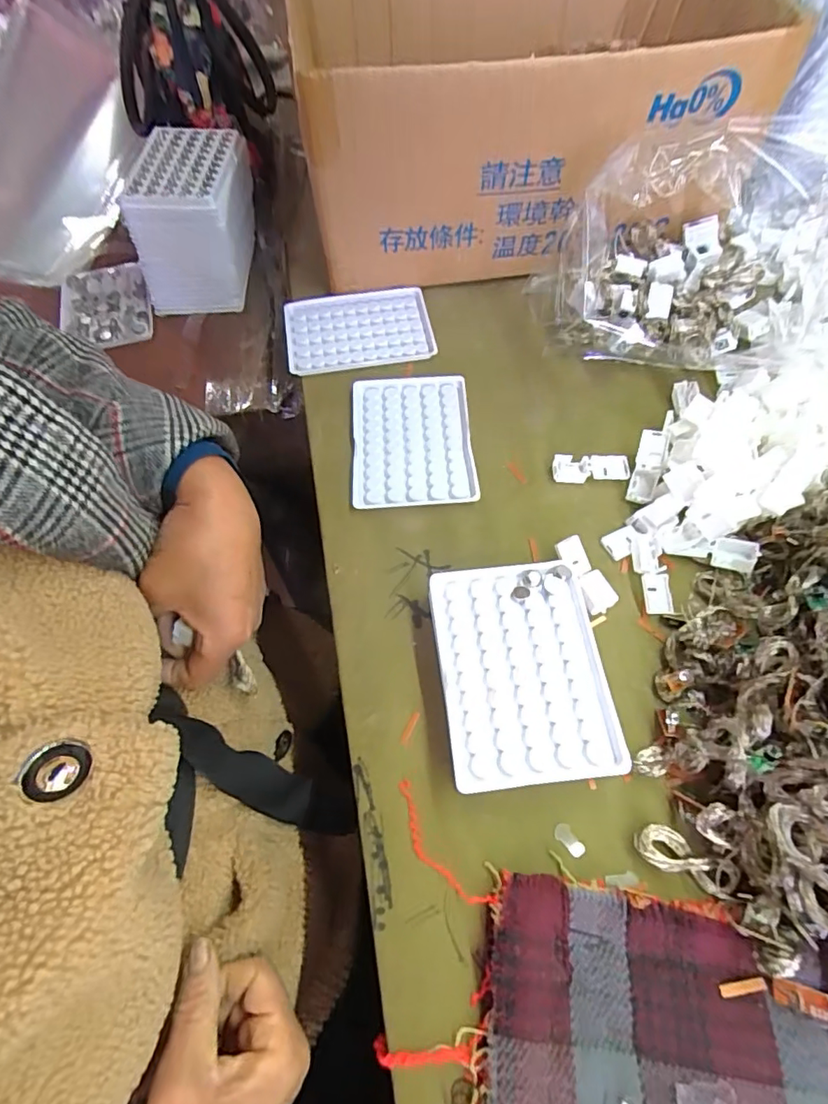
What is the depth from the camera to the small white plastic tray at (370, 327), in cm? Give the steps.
Edge pixels: (286, 340), (430, 322)
Physical size parallel to the image plane ≈ 13.3 cm
Apparent size = √((430 − 286)² + (340 − 322)²) = 145 px
Focal length ≈ 550 px
Distance = focal length × physical size / apparent size = 550 × 13.3 / 145 = 50.4 cm
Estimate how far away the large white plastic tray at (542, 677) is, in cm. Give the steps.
Edge pixels: (515, 564), (546, 785)
Physical size parallel to the image plane ≈ 13.5 cm
Apparent size = √((546 − 515)² + (785 − 564)²) = 223 px
Distance = focal length × physical size / apparent size = 550 × 13.5 / 223 = 33.3 cm
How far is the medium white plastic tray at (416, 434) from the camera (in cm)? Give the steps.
Edge pixels: (415, 376), (415, 507)
Physical size parallel to the image plane ≈ 10.4 cm
Apparent size = 507 − 376 = 131 px
Distance = focal length × physical size / apparent size = 550 × 10.4 / 131 = 43.7 cm
